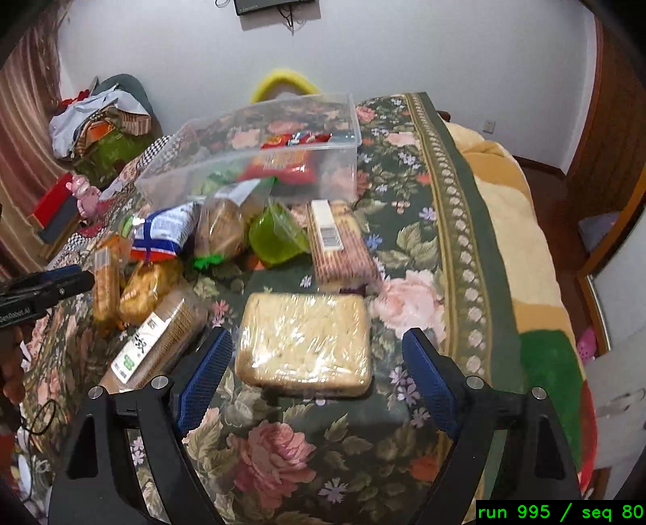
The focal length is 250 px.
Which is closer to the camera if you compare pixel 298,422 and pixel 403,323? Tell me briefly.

Pixel 298,422.

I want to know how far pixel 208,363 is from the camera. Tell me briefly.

That's 83 millimeters.

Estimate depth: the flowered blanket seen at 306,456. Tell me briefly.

112 millimeters, roughly.

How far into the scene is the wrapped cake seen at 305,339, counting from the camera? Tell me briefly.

Maybe 129 millimeters.

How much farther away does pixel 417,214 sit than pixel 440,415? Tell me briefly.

By about 155 millimeters.

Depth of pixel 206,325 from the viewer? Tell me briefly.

Roughly 178 millimeters from the viewpoint.

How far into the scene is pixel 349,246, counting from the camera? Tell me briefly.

Estimated at 179 millimeters.

